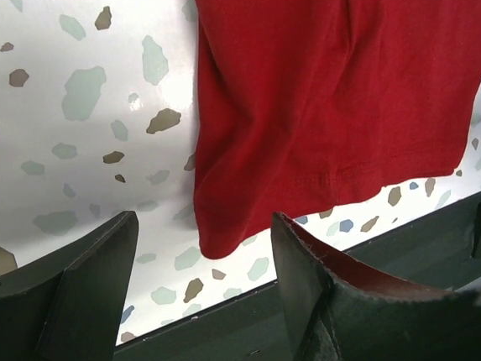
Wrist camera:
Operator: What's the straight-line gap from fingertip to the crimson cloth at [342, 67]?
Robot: 116 mm
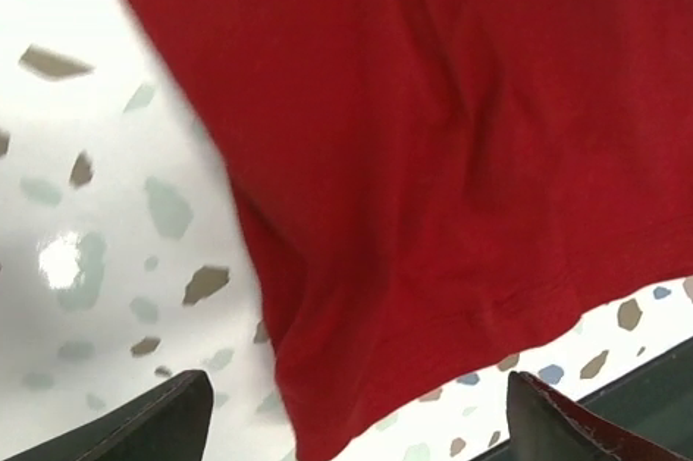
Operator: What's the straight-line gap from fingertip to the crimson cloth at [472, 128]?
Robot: 106 mm
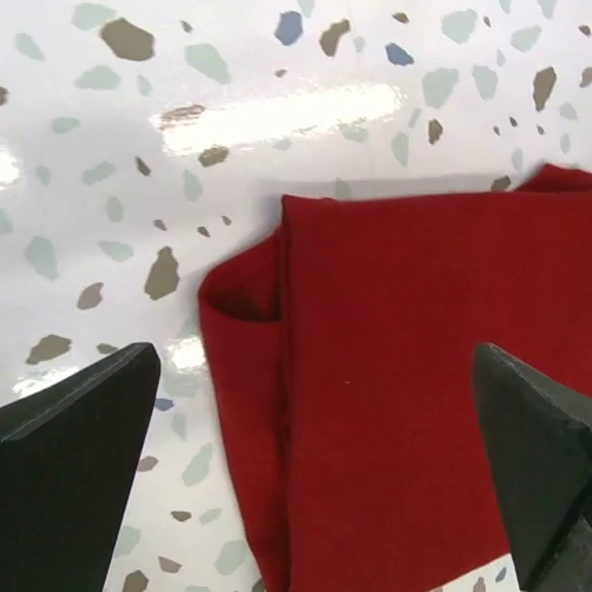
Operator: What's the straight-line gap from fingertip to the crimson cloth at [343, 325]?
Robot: 103 mm
